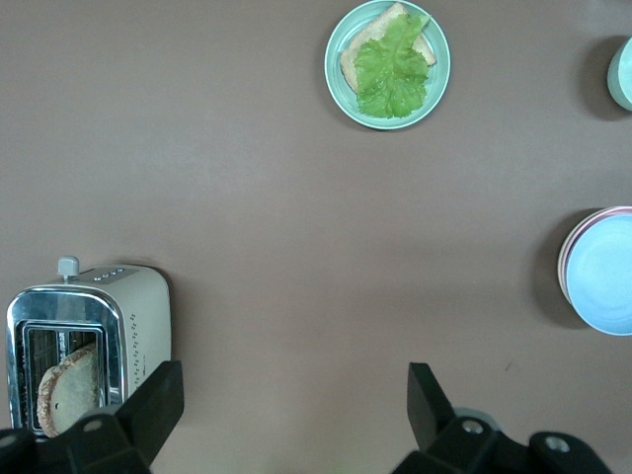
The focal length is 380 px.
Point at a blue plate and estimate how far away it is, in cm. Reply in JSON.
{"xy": [599, 261], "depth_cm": 64.4}
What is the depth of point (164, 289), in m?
0.633
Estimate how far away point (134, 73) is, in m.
0.620
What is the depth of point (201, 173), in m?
0.639
